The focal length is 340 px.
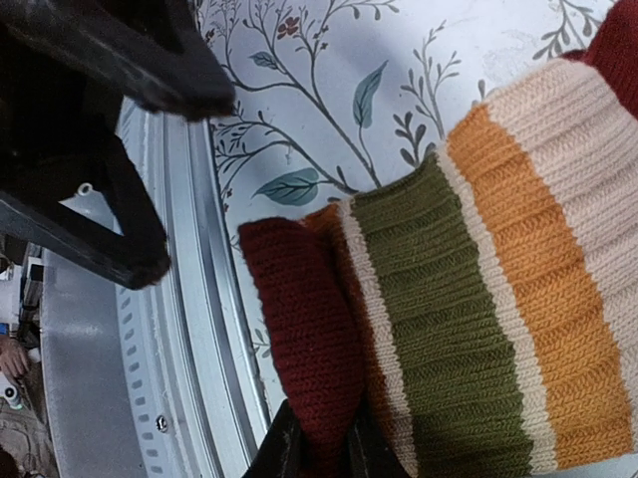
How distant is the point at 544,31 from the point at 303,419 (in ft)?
0.44

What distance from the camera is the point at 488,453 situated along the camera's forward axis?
2.37 inches

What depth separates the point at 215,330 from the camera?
0.14 metres

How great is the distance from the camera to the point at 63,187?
0.314ft

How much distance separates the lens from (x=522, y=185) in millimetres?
60

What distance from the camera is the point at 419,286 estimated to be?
0.262ft

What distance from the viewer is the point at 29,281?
1.492 feet

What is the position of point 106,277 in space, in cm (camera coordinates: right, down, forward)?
(-5.6, 1.1, 7.7)

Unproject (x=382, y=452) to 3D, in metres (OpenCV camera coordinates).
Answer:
(0.013, 0.046, 0.062)

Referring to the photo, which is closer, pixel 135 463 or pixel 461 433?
pixel 461 433

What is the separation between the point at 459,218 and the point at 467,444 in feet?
0.18

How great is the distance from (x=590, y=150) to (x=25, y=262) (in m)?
0.86

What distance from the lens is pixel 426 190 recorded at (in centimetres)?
8.3

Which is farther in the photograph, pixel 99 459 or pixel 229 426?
pixel 99 459

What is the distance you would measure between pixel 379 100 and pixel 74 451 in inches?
18.54

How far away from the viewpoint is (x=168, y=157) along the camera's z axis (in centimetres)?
19.8

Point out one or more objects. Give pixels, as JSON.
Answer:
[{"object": "dark maroon cuff band", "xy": [304, 339]}]
